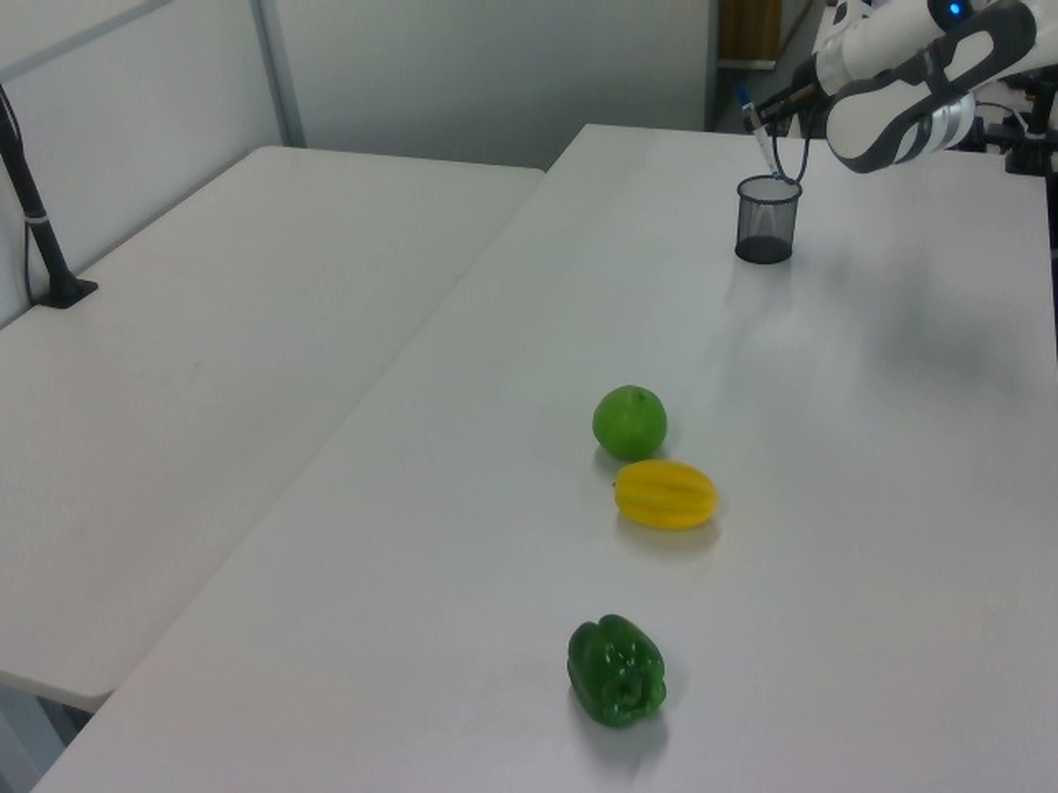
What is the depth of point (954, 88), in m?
1.01
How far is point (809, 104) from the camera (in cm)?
128.2
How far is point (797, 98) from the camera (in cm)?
128.7
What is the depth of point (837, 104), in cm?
112.2
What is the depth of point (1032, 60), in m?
0.97
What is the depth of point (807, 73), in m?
1.26
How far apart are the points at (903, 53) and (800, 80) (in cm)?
16.5
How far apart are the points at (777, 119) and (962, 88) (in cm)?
36.7
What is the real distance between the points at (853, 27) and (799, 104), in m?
0.12
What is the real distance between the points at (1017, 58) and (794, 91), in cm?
35.0
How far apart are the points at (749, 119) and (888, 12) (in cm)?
28.7
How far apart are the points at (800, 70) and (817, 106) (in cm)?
5.1
